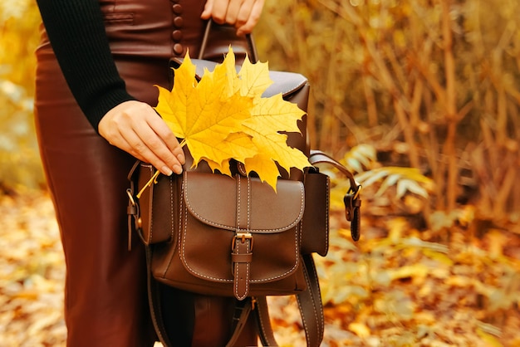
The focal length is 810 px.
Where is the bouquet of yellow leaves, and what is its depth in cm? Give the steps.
Position in the image: (232, 119)
Opposite edges: (159, 87), (308, 162)
Apparent span = sqrt((308 - 159)^2 + (162 - 87)^2) = 167 px
Physical span ≈ 24.0 cm
Depth = focal length * physical span / apparent span = 810 * 24.0 / 167 = 116.4 cm
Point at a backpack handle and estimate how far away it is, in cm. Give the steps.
Position in the image: (247, 37)
Opposite edges: (202, 38), (257, 52)
Apparent span = sqrt((257 - 202)^2 + (52 - 38)^2) = 57 px
Physical span ≈ 9.8 cm
Depth = focal length * physical span / apparent span = 810 * 9.8 / 57 = 139.3 cm
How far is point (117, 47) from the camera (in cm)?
124.0
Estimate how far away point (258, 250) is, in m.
1.18
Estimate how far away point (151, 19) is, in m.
1.24
